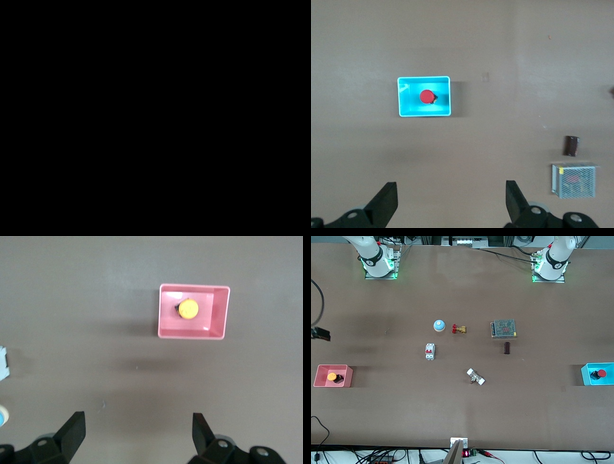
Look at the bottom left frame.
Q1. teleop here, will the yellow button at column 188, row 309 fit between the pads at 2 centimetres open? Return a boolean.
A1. false

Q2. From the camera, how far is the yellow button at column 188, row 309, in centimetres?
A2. approx. 36.4 centimetres

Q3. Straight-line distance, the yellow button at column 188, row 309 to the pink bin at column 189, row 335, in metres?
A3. approx. 0.067 metres

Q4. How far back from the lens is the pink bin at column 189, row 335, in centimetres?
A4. approx. 41.1 centimetres

